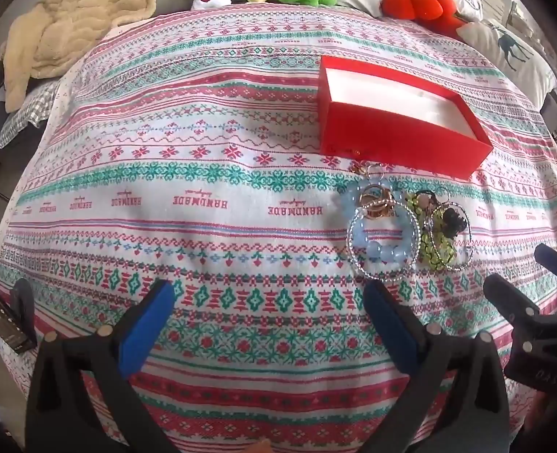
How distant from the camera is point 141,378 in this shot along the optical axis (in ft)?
0.331

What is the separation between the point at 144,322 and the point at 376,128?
0.627 feet

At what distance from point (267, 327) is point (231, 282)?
0.037 metres

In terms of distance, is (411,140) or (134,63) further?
(134,63)

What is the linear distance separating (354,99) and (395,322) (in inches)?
7.19

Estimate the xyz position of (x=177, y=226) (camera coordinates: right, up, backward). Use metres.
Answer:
(-0.073, 0.000, -0.151)

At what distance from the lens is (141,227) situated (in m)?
0.151

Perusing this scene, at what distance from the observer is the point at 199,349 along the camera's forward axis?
114mm

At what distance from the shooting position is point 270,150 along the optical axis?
0.191 m

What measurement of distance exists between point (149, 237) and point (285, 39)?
0.357 m

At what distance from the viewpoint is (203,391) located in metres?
0.103

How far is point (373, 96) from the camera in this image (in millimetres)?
176

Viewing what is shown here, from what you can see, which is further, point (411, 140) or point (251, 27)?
point (251, 27)

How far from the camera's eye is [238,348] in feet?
0.380

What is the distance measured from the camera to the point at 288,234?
159mm

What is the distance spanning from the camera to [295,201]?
0.559 ft

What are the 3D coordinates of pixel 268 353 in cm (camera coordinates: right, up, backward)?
(-0.5, -7.4, -11.6)

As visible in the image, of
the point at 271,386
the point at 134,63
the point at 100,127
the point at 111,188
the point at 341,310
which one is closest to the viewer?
the point at 271,386

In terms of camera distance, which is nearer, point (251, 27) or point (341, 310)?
point (341, 310)

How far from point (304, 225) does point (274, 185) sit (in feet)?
0.132

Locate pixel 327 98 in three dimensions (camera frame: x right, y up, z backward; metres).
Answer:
(0.039, 0.098, -0.151)

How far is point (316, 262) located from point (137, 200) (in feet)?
0.477

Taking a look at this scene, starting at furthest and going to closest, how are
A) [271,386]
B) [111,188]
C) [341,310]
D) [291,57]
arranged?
1. [291,57]
2. [111,188]
3. [341,310]
4. [271,386]
